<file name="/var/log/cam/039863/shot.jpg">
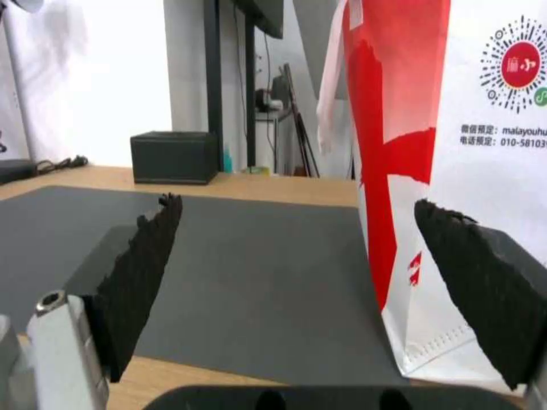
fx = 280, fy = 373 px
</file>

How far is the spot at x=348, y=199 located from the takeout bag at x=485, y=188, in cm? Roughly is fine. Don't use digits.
forty-eight centimetres
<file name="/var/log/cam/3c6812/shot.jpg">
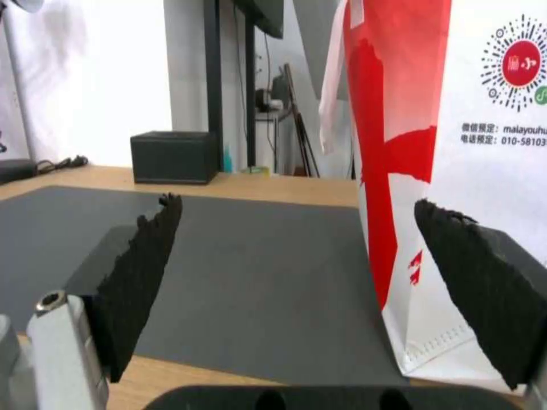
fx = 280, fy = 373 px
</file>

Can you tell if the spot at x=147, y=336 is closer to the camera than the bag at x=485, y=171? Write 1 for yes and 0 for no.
0
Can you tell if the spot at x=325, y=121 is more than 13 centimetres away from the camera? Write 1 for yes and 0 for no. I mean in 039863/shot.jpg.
1
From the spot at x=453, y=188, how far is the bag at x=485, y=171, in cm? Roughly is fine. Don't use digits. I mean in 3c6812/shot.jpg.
two centimetres
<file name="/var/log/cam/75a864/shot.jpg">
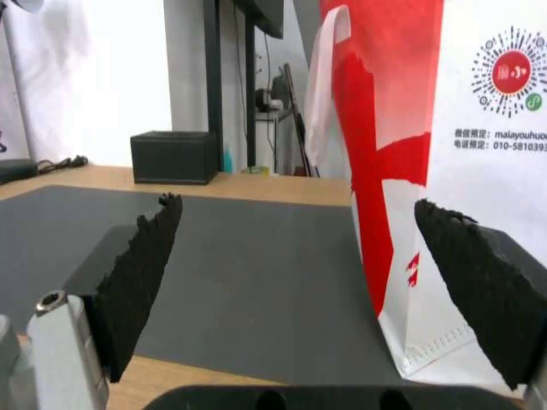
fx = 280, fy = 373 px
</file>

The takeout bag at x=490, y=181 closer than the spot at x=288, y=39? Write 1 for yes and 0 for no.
1
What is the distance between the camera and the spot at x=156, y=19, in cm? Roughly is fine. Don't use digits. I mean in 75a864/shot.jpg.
eighty-one centimetres
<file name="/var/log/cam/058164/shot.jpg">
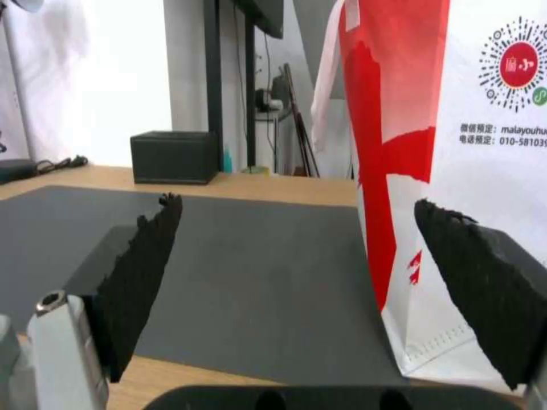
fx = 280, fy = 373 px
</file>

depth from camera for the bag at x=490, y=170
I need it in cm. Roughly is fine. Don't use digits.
twenty centimetres
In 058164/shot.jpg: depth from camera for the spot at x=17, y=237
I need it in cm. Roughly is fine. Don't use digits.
forty-seven centimetres
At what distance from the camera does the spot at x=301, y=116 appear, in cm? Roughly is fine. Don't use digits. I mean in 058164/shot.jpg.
two hundred eighty-eight centimetres
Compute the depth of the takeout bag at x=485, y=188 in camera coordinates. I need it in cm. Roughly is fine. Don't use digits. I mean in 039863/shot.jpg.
twenty centimetres
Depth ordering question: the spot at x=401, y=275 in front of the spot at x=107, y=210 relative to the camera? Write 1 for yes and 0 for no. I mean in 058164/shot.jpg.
1
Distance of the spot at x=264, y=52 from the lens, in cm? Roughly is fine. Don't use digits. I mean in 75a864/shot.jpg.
two hundred seventy centimetres
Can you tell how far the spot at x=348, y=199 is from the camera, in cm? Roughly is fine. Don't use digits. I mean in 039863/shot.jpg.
sixty-eight centimetres
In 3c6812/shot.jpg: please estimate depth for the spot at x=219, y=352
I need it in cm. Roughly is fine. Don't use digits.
twenty-eight centimetres
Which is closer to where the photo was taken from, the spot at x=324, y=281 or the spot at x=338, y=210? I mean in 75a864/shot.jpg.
the spot at x=324, y=281
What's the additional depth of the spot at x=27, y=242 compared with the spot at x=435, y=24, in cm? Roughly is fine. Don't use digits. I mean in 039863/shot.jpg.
twenty-seven centimetres
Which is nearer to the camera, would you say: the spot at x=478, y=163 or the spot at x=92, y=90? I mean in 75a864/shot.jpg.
the spot at x=478, y=163
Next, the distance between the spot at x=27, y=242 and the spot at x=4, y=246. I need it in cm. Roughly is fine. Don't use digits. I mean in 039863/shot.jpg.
three centimetres
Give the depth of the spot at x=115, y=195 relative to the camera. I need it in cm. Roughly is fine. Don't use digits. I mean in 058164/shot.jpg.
sixty-six centimetres
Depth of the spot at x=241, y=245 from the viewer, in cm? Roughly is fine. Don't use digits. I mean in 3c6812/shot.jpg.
forty-seven centimetres
